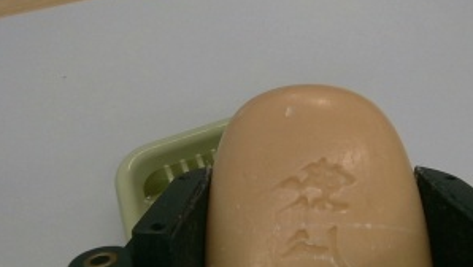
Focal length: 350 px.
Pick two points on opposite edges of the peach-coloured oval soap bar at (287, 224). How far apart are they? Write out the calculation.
Physical span ≈ 5.2 cm
Opposite edges: (208, 224), (424, 224)
Span in pixels = 424 - 208 = 216 px
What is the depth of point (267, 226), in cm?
7.6
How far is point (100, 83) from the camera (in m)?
0.244
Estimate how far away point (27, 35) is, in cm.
26.9
